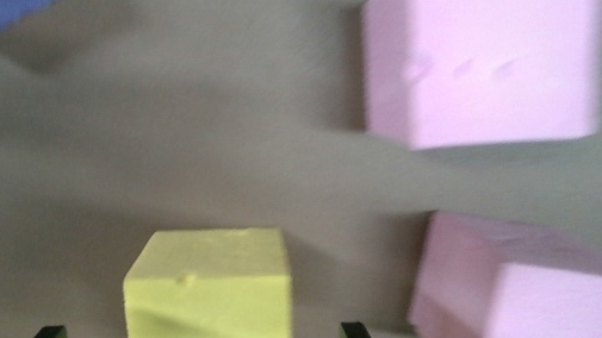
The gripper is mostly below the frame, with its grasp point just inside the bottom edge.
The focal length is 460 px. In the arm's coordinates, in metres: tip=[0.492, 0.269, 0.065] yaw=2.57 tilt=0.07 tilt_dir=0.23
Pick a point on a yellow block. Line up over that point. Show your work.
Yellow block: pixel (209, 320)
Going straight down, the gripper lands at: (207, 315)
Error right in the picture ≈ 0.001 m
Error up in the picture ≈ -0.002 m
Picture right, in the arm's axes = (cos(yaw), sin(yaw)) = (cos(2.57), sin(2.57)) = (-0.841, 0.541)
Picture up, in the arm's axes = (-sin(yaw), cos(yaw)) = (-0.541, -0.841)
Move = error right × picture right + error up × picture up = 0.001 × (-0.841, 0.541) + (-0.002) × (-0.541, -0.841) = (0.000, 0.002) m
Target = tip + move = (0.492, 0.269) + (0.000, 0.002) = (0.492, 0.271) m
Distance to move = √(0.000² + 0.002²) = 0.002 m
Lined up before moving (within 0.02 m)? 0.002 < 0.02, so yes
